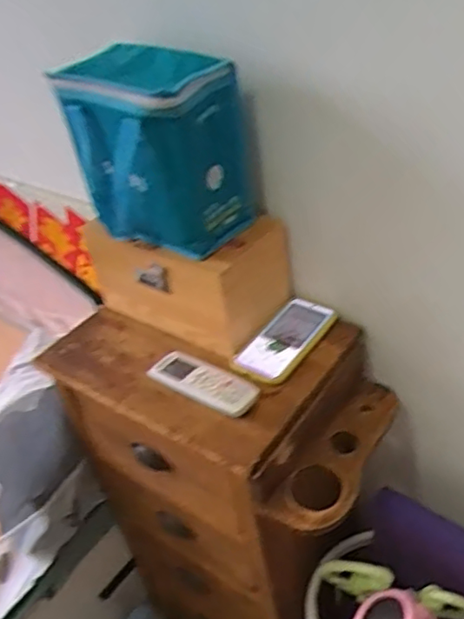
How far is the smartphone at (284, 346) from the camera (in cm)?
86.6
